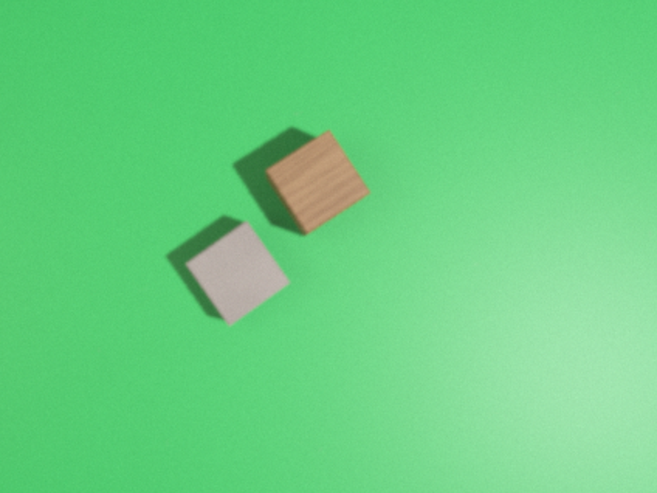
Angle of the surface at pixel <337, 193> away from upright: 90 deg
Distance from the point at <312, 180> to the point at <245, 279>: 7.4 centimetres
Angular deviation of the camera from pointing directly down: 4 deg
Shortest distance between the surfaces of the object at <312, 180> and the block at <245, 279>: 2.5 centimetres
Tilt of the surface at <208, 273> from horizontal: 0 deg
